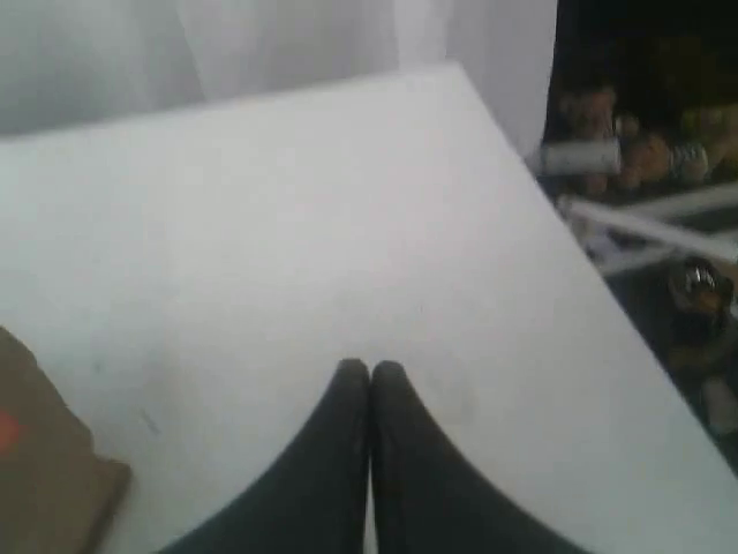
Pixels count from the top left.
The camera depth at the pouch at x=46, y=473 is 288mm.
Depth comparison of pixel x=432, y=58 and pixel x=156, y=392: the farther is pixel x=432, y=58.
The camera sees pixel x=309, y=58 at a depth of 687mm.
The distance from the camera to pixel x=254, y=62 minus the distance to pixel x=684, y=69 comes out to -793mm.
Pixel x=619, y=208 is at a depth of 1380mm.
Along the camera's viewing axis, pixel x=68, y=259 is 486mm out.
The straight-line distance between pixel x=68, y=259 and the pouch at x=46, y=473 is 242mm.
